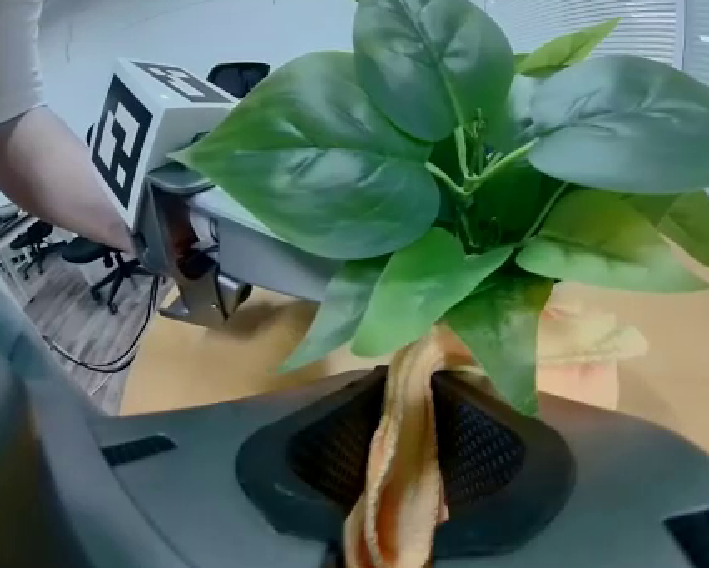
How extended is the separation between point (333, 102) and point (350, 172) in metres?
0.025

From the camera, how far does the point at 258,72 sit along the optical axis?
36.38 inches

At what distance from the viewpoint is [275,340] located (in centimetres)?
21.0

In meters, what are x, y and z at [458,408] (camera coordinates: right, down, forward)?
(0.036, 0.047, 0.085)

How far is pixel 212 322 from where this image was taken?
0.572 ft

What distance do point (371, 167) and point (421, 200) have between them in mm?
22

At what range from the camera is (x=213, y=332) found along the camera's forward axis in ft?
0.710

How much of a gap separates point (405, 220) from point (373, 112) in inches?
1.61

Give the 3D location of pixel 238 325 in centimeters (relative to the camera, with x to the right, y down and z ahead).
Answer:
(-10.1, 3.7, 22.0)

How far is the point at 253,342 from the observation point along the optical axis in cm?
20.9

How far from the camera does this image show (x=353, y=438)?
9.6 cm

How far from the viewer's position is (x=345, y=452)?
0.300 ft

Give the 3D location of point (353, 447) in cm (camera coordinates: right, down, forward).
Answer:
(-0.3, 6.6, 9.7)

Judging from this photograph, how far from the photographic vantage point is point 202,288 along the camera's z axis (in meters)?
0.153

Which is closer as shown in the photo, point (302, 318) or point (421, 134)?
point (421, 134)

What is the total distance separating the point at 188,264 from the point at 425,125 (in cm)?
14.3

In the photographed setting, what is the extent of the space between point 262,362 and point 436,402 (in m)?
0.144

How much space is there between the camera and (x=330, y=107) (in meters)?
0.073
